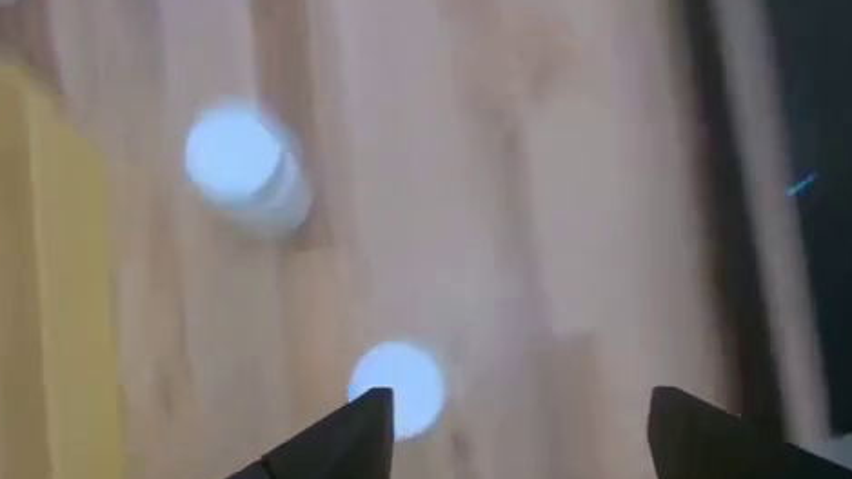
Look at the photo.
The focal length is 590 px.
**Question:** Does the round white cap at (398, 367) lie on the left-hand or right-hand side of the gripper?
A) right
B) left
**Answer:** B

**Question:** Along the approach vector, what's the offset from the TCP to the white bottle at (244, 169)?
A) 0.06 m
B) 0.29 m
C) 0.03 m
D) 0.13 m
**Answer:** D

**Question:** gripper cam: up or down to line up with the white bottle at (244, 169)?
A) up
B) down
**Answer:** A

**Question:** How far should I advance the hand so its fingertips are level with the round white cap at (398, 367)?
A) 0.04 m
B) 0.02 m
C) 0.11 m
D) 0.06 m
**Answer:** C

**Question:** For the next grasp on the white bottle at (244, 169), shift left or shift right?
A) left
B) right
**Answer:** A

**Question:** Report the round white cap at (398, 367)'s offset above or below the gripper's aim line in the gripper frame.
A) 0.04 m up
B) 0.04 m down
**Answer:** B

